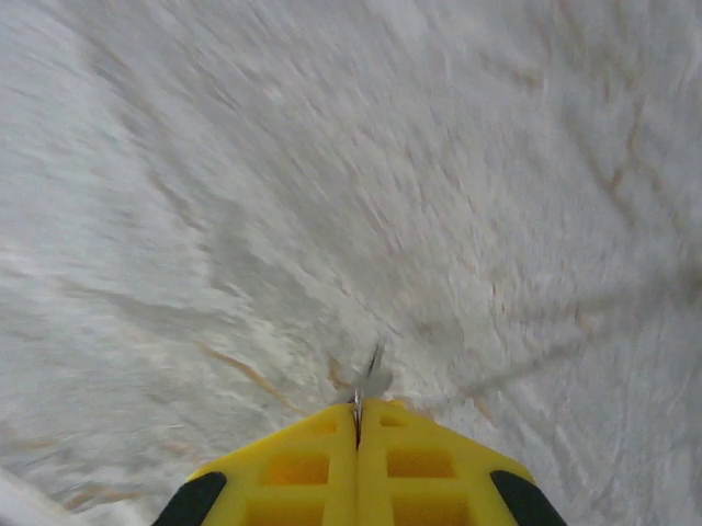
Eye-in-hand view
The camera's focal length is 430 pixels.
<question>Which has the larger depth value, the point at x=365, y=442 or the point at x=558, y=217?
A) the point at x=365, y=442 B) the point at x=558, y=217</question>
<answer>B)</answer>
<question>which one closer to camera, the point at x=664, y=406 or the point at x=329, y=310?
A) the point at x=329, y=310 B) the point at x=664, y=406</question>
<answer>A)</answer>
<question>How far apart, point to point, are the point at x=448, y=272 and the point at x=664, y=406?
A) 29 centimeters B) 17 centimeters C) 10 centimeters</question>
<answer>C)</answer>
